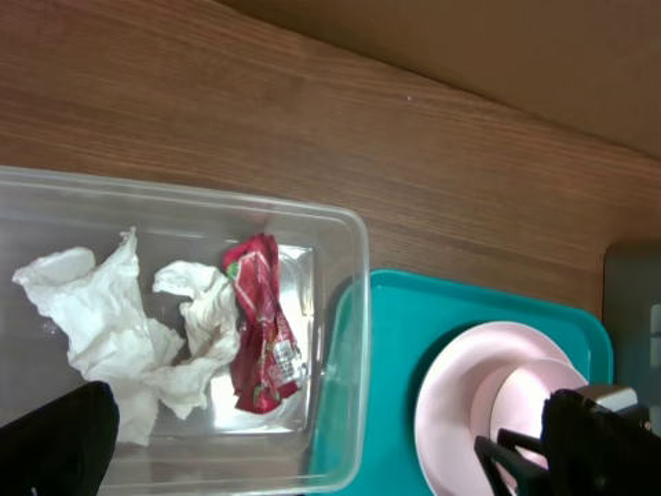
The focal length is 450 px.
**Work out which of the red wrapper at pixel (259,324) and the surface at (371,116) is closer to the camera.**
The red wrapper at pixel (259,324)

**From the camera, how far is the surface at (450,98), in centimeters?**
47.9 centimeters

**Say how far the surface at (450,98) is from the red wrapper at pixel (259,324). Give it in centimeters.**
31.5 centimeters

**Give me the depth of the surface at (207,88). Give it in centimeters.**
40.9 centimeters

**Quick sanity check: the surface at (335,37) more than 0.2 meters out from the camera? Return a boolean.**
True

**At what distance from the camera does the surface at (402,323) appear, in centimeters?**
42.1 centimeters

